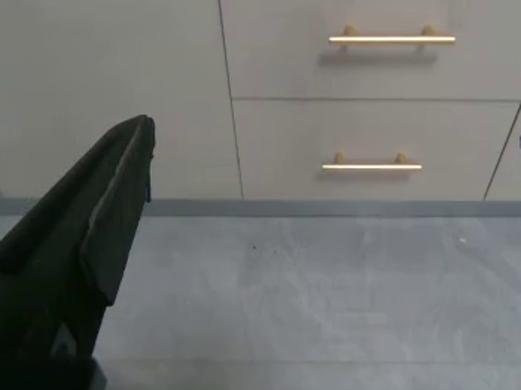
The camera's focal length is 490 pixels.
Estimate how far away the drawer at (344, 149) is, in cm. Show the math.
Real size ~ 42.8 cm
Opposite edges: (238, 149), (500, 149)
Size in pixels = 500 - 238 = 262 px
Depth = focal length * real size / size in pixels = 490 * 42.8 / 262 = 80.0 cm
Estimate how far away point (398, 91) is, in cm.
70.2
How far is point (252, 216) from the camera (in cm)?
86.1
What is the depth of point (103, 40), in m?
0.609
